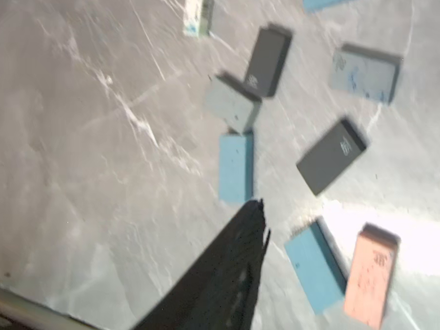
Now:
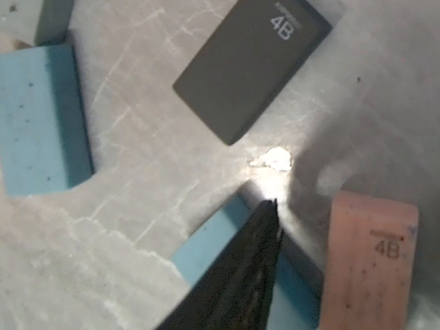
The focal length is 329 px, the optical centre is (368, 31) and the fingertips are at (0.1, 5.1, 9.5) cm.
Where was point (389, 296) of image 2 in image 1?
[378, 284]
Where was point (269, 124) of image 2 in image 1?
[333, 189]
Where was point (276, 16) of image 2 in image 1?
[342, 142]
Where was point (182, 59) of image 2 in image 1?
[298, 150]
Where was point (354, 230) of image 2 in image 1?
[366, 249]
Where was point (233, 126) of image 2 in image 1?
[318, 188]
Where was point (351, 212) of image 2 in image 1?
[365, 240]
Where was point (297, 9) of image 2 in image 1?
[351, 141]
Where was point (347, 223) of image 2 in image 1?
[363, 244]
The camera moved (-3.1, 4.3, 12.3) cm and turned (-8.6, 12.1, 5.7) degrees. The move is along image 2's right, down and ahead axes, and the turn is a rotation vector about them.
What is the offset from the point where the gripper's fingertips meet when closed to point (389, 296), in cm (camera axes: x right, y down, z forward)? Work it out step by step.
In image 1: (378, 284)
Lens distortion: small, but non-square pixels can throw off triangulation
Estimated depth ≈ 9.2 cm
Right of the camera ≈ 0.6 cm
Down from the camera ≈ 7.0 cm
From the fingertips = (right, down, depth) - fingertips = (0.6, 7.0, 9.2) - (0.1, 5.1, 9.5) = (0.5, 1.9, -0.3) cm
Is that point where the fingertips would close? maybe
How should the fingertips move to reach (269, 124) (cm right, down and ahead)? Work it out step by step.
In image 1: (333, 189)
Lens distortion: small, but non-square pixels can throw off triangulation
Estimated depth ≈ 10.5 cm
Right of the camera ≈ -3.1 cm
Down from the camera ≈ 2.8 cm
From the fingertips = (right, down, depth) - fingertips = (-3.1, 2.8, 10.5) - (0.1, 5.1, 9.5) = (-3.2, -2.3, 1.0) cm
Is that point where the fingertips would close? no
